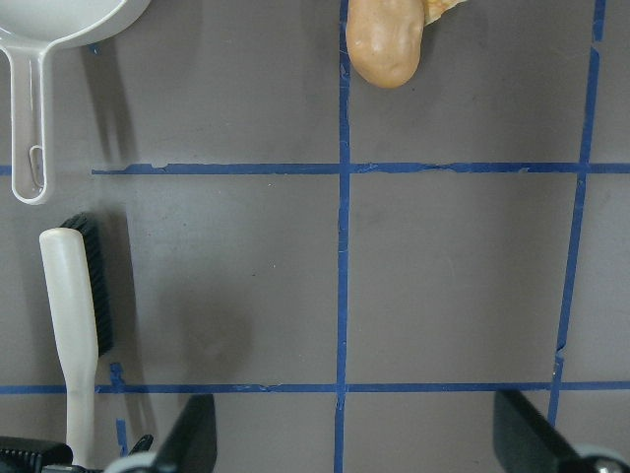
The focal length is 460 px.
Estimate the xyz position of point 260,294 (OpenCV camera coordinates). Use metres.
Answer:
(-0.058, 0.058, 0.476)

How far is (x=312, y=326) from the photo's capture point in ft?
1.591

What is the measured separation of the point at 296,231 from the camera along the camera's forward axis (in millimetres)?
462

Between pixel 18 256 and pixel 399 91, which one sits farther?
pixel 18 256

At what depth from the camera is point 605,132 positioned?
0.441 m

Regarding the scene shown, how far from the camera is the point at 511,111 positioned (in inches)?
17.17

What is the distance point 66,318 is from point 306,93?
1.005 ft

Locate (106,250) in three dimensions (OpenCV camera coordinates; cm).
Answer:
(-21.3, 1.3, 46.6)

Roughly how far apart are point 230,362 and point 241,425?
7.7 centimetres

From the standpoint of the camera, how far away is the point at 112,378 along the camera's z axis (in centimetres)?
49.8

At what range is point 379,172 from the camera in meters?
0.449

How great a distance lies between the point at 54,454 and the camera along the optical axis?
1.058 ft

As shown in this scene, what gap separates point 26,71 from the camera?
365 millimetres

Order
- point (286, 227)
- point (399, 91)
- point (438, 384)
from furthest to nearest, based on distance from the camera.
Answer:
point (438, 384), point (286, 227), point (399, 91)

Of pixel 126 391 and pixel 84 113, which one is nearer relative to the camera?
pixel 84 113

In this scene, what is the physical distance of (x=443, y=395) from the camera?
50.3cm

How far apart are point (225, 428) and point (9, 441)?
0.766 ft

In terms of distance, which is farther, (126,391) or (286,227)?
(126,391)

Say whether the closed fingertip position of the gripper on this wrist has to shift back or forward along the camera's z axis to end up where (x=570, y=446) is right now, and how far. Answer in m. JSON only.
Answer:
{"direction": "back", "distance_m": 0.048}

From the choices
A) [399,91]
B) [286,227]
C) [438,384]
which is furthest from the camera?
[438,384]

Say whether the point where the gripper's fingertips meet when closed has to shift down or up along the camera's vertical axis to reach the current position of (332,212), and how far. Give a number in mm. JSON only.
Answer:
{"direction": "up", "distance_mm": 84}

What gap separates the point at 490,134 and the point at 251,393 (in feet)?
1.202

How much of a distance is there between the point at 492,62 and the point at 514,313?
0.254 metres

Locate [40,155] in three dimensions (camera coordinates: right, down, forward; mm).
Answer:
(-229, -69, 379)

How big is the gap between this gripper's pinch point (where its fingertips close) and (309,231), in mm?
309

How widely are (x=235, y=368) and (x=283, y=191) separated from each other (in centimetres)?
19.9

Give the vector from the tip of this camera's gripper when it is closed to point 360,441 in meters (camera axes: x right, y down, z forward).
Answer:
(0.038, 0.172, 0.355)
